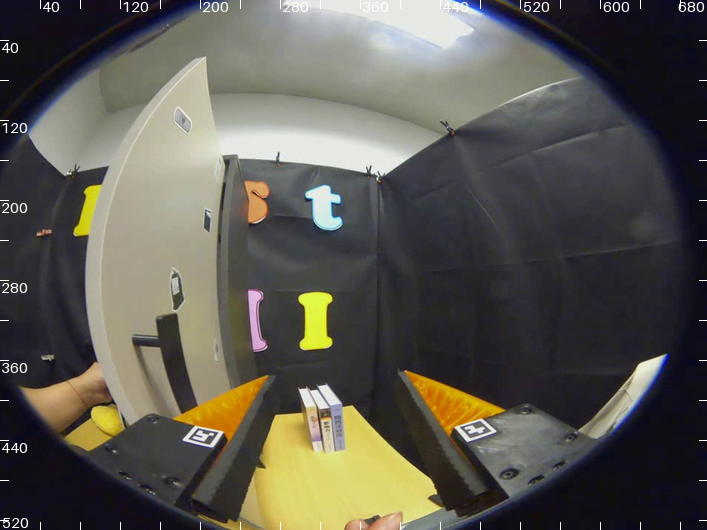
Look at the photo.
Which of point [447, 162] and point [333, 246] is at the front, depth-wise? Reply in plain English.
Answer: Looking at point [447, 162] and point [333, 246], the camera sits closer to point [447, 162].
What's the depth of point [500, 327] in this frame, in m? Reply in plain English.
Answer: In this image, the depth of point [500, 327] is roughly 0.354 meters.
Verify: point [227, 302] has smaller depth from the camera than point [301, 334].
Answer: Yes
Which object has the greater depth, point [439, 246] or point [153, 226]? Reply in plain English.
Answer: Comparing point [439, 246] with point [153, 226], the object at greater depth is point [439, 246].
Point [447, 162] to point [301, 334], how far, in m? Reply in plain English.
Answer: A string stretched from point [447, 162] to point [301, 334] would measure 0.634 meters.
